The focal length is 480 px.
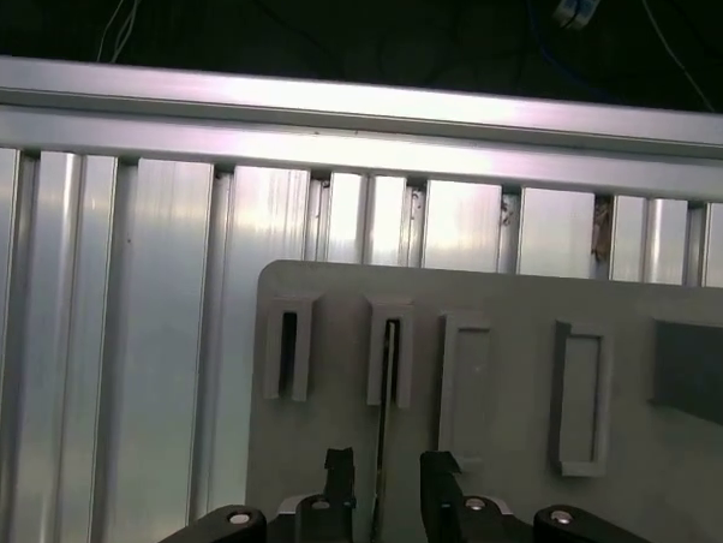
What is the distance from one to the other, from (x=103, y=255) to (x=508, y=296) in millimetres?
166

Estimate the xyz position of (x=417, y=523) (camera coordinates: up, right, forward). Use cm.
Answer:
(-10.0, 2.2, 18.6)

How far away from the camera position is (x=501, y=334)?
0.620ft

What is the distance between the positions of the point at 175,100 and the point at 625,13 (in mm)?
1194

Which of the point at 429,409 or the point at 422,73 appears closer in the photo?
the point at 429,409

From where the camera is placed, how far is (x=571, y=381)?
0.596 ft

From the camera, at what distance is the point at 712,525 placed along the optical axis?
0.623 feet

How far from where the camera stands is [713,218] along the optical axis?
7.94 inches

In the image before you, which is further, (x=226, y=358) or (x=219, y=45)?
(x=219, y=45)

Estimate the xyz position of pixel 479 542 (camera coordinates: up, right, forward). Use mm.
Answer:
(-56, 24, 96)

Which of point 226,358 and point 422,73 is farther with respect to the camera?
point 422,73

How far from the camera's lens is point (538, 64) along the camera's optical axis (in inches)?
41.22

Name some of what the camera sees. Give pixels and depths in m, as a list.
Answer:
- plate holder [377, 350]: 0.170 m

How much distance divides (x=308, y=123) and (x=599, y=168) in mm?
124

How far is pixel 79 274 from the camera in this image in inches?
7.62

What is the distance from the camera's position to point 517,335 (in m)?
0.19

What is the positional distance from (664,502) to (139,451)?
8.47 inches

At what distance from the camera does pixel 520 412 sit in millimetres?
188
